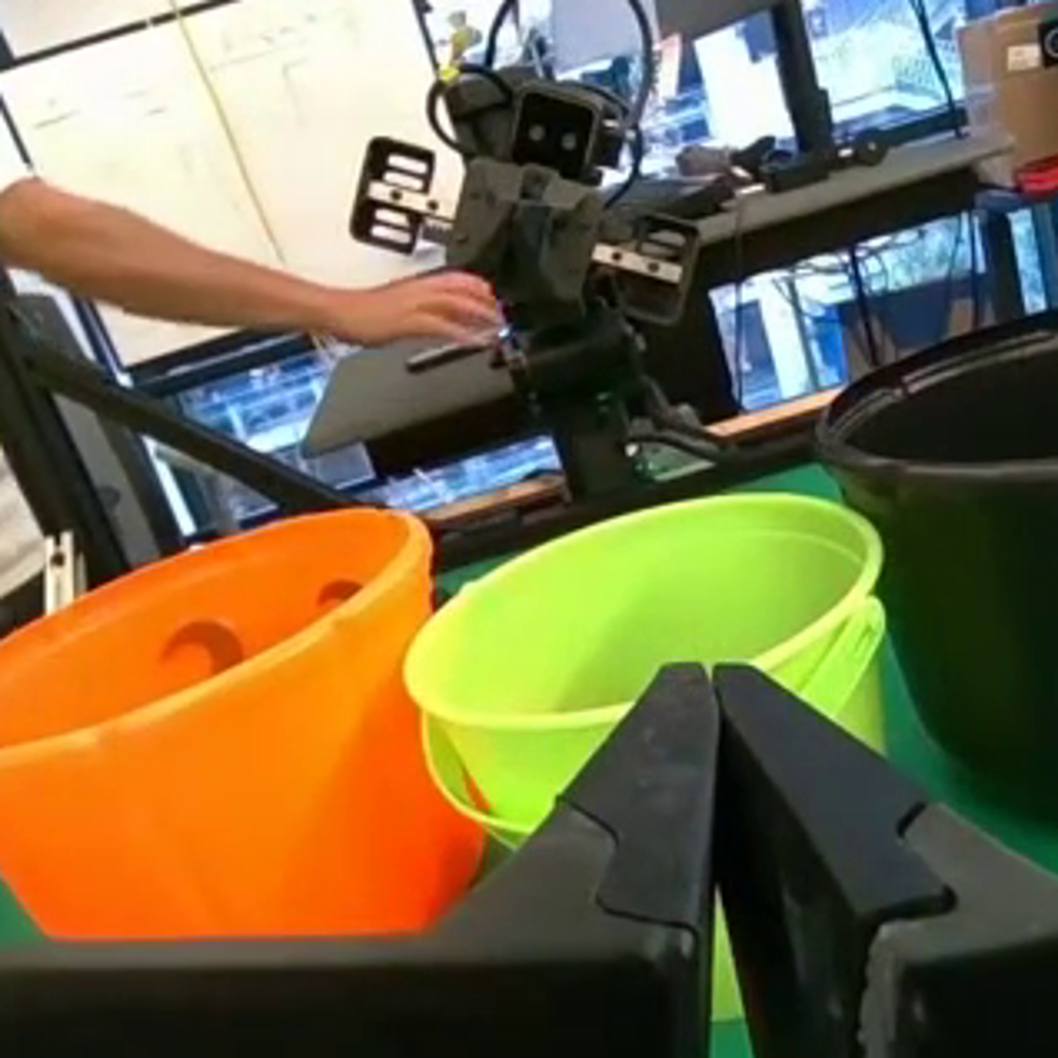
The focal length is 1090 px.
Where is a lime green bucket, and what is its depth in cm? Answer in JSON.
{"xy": [723, 577], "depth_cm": 38.7}
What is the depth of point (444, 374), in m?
1.235
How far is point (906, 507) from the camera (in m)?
0.304
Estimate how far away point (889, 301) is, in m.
2.844
